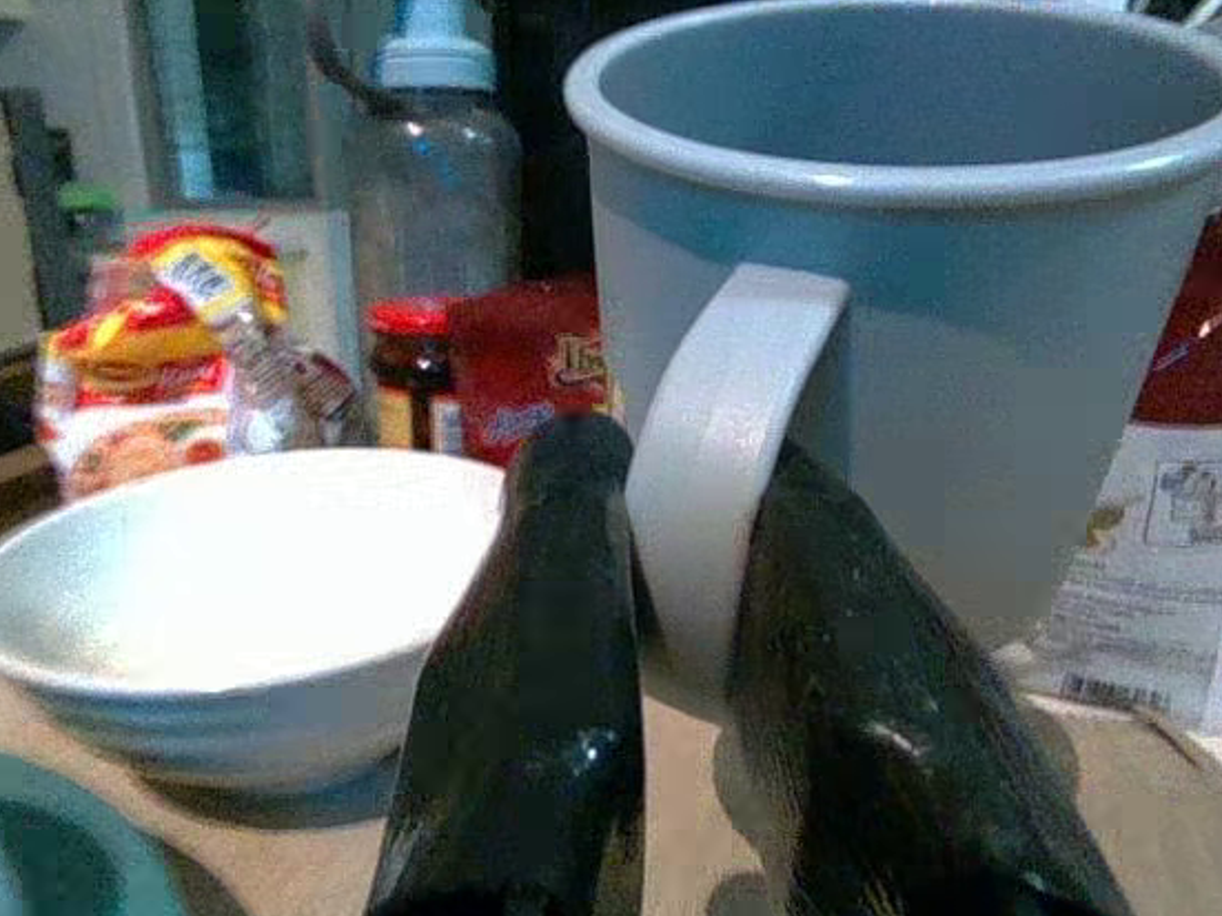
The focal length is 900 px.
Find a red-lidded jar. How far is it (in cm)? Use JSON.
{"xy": [420, 415], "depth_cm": 39.8}
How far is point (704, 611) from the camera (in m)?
0.08
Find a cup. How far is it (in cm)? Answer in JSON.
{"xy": [897, 220], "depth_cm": 8.8}
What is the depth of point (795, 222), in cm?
9.2
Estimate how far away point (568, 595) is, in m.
0.06
